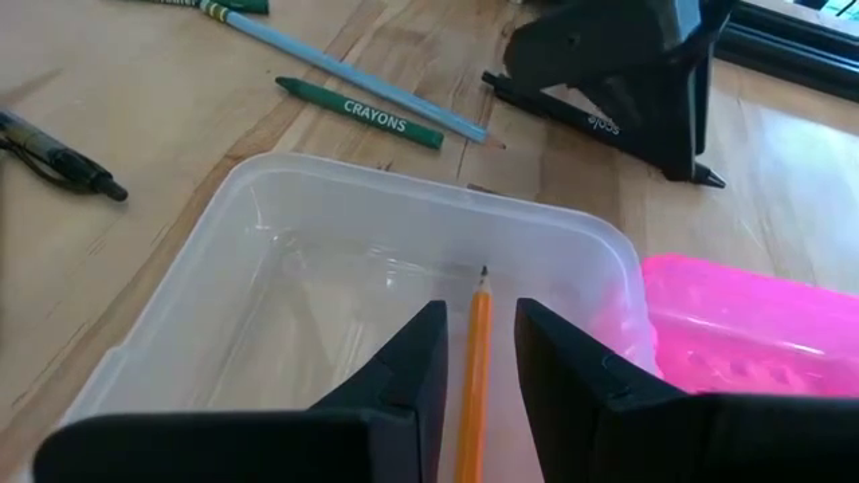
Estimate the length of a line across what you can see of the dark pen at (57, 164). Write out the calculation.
Actual size ≈ 1.4 cm
Edges: (48, 180), (67, 148)
Size in pixels = √((67 - 48)² + (180 - 148)²) = 37 px
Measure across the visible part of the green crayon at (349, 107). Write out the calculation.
Actual size ≈ 8.7 cm
Edges: (275, 79), (442, 142)
Size in pixels = √((442 - 275)² + (142 - 79)²) = 178 px
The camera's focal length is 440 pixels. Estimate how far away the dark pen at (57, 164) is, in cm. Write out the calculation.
Depth = focal length × actual size / size in pixels = 440 × 1.4 / 37 = 16.6 cm
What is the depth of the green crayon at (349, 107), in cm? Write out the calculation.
Depth = focal length × actual size / size in pixels = 440 × 8.7 / 178 = 21.5 cm
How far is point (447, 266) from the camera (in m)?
0.167
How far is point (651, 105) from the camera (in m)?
0.196
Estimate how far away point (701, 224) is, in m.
0.216
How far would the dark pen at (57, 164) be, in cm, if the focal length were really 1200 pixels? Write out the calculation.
Depth = focal length × actual size / size in pixels = 1200 × 1.4 / 37 = 45.4 cm
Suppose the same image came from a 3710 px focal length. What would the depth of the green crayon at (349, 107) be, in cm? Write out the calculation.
Depth = focal length × actual size / size in pixels = 3710 × 8.7 / 178 = 181.3 cm
